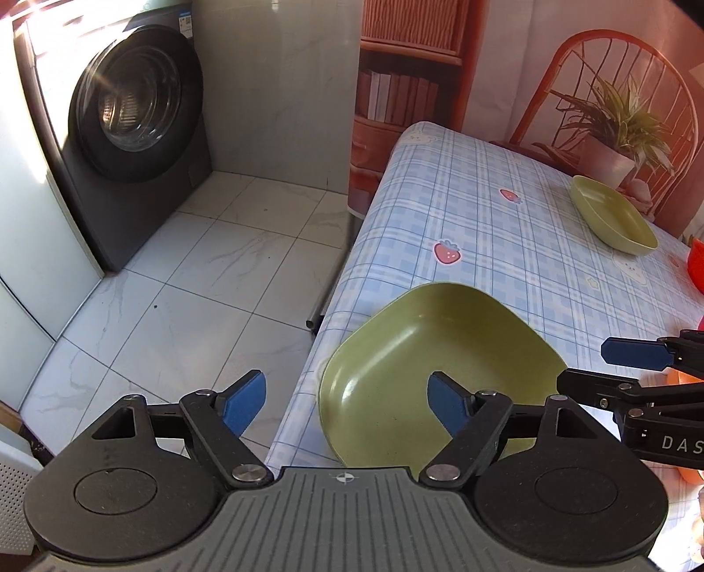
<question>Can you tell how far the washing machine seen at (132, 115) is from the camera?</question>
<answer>70.8 cm</answer>
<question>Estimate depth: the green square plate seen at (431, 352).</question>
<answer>19.9 cm</answer>
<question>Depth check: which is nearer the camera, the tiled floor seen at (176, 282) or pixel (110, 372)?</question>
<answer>Pixel (110, 372)</answer>
